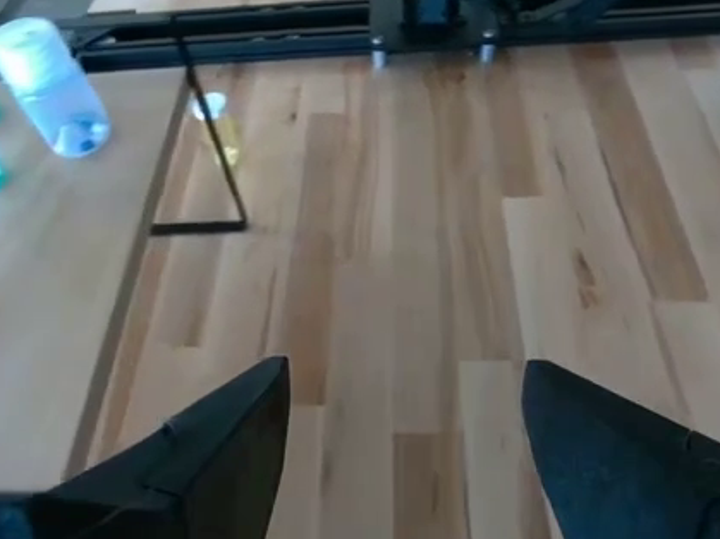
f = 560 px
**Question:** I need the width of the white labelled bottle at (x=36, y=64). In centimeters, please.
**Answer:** Somewhere near 3.4 cm.

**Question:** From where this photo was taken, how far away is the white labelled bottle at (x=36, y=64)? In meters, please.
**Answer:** Looks like 0.255 m.

